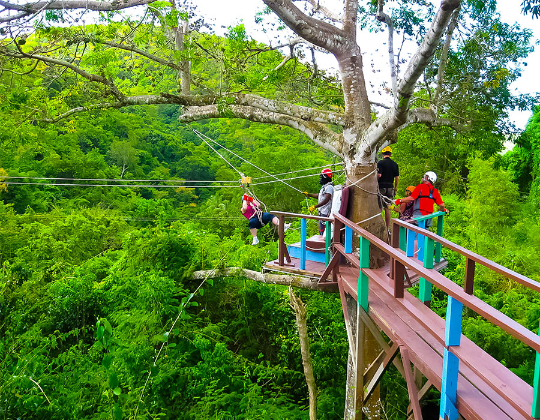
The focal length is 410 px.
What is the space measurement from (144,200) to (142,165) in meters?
9.23

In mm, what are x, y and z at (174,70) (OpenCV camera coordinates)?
(-2003, -2919, 8633)

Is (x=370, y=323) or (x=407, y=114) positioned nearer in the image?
(x=370, y=323)

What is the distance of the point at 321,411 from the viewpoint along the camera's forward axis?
736 centimetres

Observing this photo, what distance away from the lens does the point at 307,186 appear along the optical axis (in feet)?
69.3

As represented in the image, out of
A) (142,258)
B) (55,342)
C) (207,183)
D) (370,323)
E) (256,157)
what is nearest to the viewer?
(370,323)

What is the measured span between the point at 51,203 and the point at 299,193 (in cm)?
1147

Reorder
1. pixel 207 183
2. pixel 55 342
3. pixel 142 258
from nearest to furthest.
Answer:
pixel 55 342 → pixel 142 258 → pixel 207 183

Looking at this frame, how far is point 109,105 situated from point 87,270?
3.90 m

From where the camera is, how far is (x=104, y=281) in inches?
335

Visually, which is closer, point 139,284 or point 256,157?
point 139,284

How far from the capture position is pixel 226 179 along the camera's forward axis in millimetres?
23656

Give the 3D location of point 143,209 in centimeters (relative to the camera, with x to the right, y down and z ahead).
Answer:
(-454, -3, 1483)

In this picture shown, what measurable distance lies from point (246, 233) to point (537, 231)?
1166 centimetres

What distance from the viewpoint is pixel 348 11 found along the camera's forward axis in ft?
20.2

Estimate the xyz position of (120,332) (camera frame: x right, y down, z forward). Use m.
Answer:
(-2.51, 2.06, 6.94)

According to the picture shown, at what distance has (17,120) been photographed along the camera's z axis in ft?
25.3

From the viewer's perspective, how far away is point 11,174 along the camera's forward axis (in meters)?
17.3

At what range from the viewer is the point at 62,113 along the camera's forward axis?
27.6 ft

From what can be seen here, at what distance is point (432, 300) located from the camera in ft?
30.5

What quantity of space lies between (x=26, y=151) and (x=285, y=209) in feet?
39.8

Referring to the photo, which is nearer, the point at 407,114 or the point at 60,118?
the point at 407,114

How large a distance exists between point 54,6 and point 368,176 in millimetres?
5148
